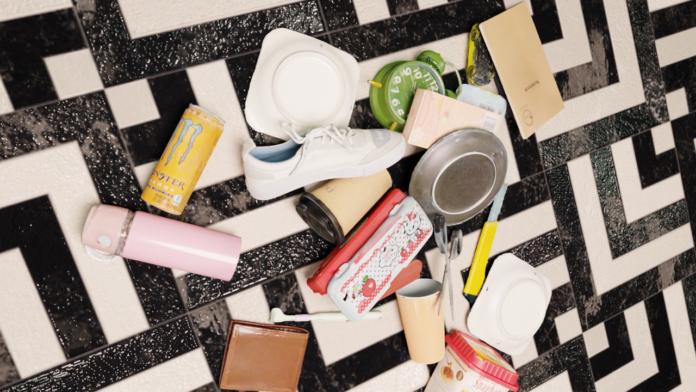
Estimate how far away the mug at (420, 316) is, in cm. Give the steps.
Endpoints: (419, 278), (425, 364)
Actual size ≈ 14.2 cm
Size in the image = √((425 − 419)² + (364 − 278)²) = 86 px
Focal length ≈ 500 px
Distance from the camera = focal length × actual size / size in the image = 500 × 14.2 / 86 = 82.6 cm
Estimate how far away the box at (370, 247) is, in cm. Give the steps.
Endpoints: (422, 209), (333, 302)
Actual size ≈ 19.4 cm
Size in the image = √((422 − 333)² + (302 − 209)²) = 129 px
Distance from the camera = focal length × actual size / size in the image = 500 × 19.4 / 129 = 75.2 cm
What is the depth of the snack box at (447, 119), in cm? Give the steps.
Endpoints: (411, 104), (496, 132)
Actual size ≈ 14.0 cm
Size in the image = √((496 − 411)² + (132 − 104)²) = 89 px
Distance from the camera = focal length × actual size / size in the image = 500 × 14.0 / 89 = 78.7 cm
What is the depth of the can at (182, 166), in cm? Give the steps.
Endpoints: (208, 111), (159, 209)
Actual size ≈ 15.0 cm
Size in the image = √((208 − 159)² + (209 − 111)²) = 110 px
Distance from the camera = focal length × actual size / size in the image = 500 × 15.0 / 110 = 68.2 cm
